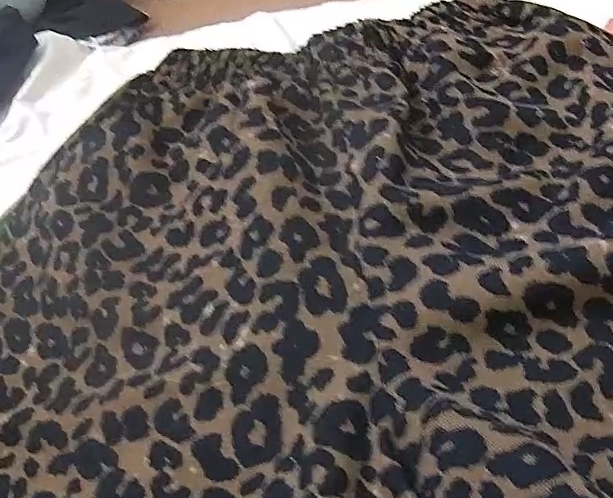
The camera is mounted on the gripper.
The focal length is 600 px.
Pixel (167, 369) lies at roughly 0.306 meters from the camera.
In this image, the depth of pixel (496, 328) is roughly 0.274 meters.
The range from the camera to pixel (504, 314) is 0.272 meters.
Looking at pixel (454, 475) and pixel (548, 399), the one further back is pixel (548, 399).
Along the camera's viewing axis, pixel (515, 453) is 0.200 meters out.
